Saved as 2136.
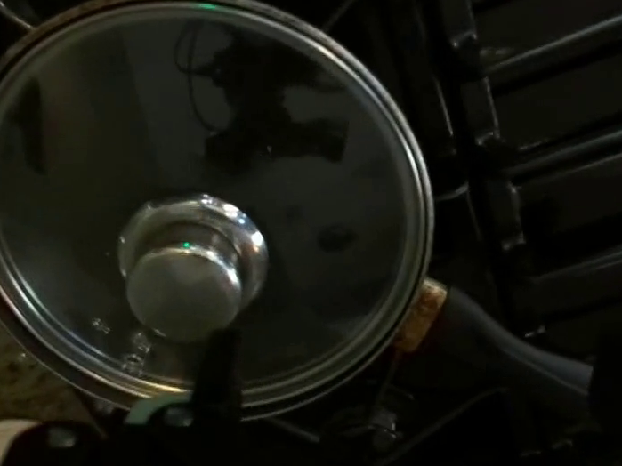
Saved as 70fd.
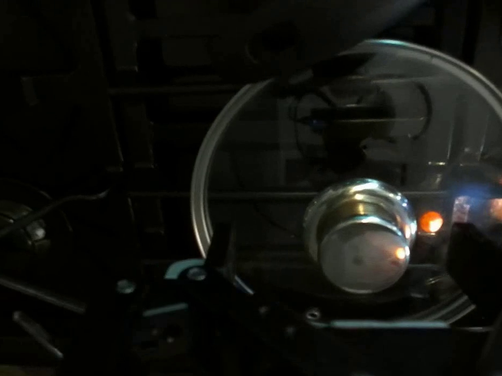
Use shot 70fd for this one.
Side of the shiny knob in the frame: right.
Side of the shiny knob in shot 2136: left.
